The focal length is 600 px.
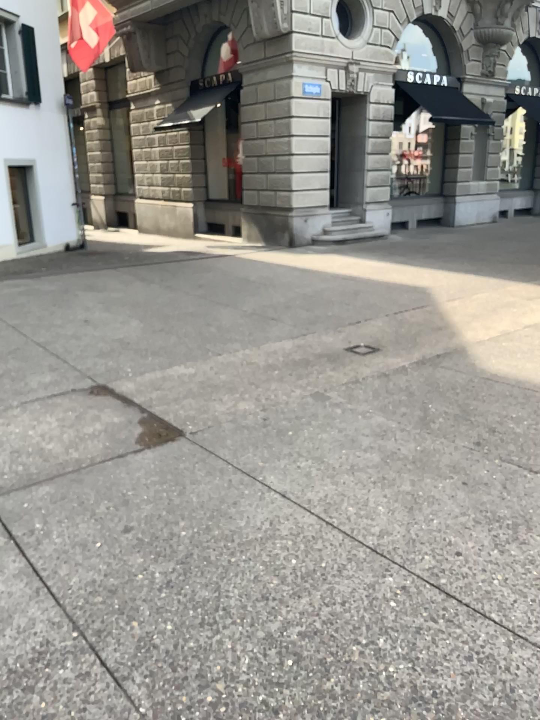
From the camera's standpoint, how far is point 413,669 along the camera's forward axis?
1886 millimetres

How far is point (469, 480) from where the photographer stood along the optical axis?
2986mm

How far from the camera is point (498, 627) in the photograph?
2049mm

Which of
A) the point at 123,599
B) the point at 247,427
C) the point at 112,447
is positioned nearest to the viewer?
the point at 123,599

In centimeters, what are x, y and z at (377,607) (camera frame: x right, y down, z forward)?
(38, 91, 215)

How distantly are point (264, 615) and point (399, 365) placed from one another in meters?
2.91

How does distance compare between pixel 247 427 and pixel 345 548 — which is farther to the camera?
pixel 247 427

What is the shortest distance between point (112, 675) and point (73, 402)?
8.01 feet

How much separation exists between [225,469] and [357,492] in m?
0.70

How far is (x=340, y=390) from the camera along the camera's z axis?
4.25 m

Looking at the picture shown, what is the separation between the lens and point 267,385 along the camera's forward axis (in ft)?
14.3

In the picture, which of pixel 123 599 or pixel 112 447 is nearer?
pixel 123 599

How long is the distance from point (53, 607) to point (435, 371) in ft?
10.7

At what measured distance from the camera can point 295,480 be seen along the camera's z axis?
3035 mm

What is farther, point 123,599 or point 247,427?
point 247,427

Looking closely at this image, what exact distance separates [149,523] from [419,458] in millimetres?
1462

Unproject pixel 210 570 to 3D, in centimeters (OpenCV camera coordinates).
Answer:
(-23, 85, 236)

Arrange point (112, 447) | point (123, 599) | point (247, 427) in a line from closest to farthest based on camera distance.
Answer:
point (123, 599) → point (112, 447) → point (247, 427)

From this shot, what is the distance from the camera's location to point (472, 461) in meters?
3.19

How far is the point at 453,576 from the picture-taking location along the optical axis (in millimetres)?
2299

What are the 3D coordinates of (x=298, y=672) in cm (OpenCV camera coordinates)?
(9, 100, 190)

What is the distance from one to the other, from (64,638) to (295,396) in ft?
7.81

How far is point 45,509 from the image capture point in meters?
2.82
